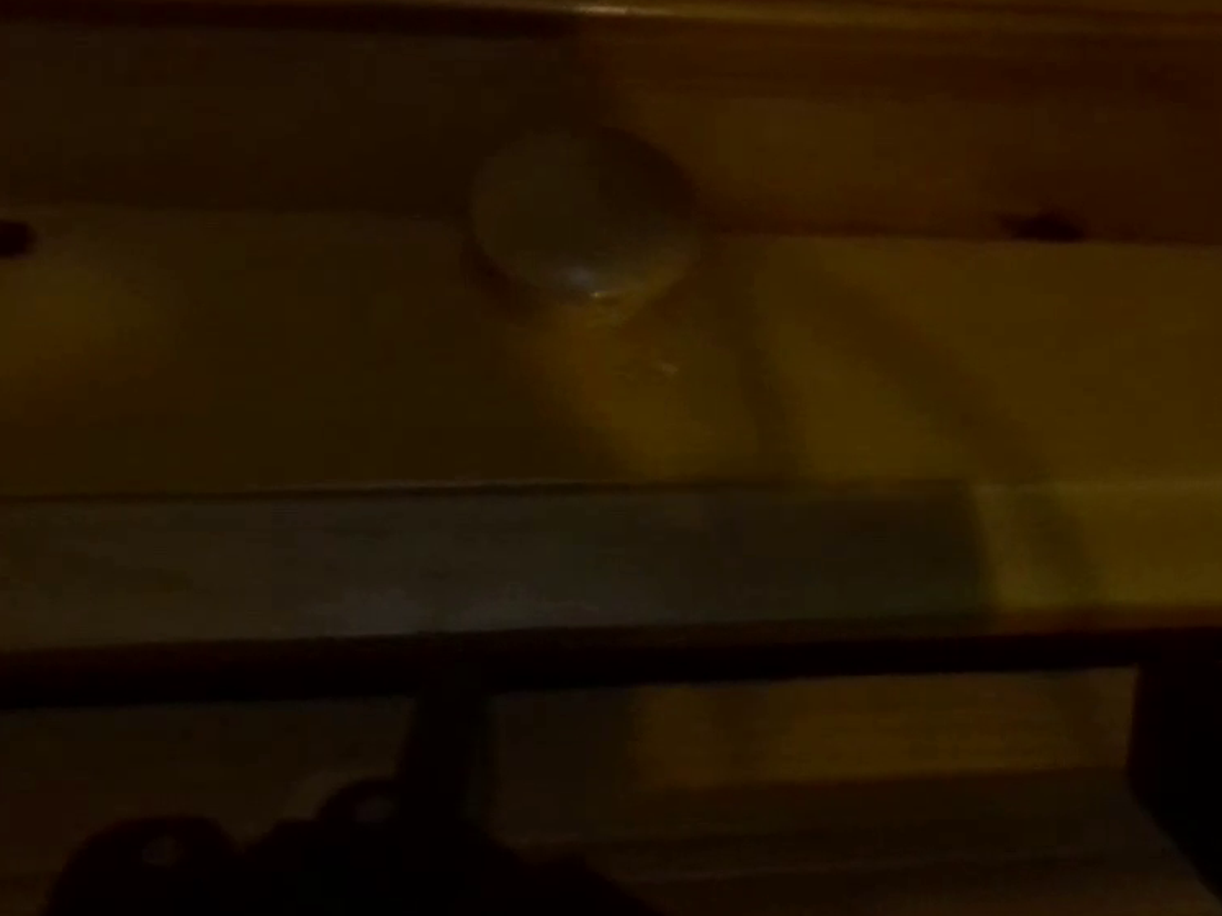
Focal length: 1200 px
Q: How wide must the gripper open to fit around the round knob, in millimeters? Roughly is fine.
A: 47
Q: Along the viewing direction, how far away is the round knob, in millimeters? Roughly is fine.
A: 231
